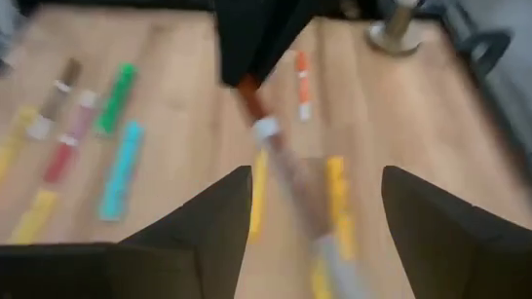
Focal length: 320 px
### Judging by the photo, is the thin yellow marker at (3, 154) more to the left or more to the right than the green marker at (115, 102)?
left

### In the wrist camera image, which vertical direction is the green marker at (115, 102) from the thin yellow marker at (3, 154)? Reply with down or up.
up

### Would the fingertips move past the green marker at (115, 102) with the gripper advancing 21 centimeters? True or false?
false

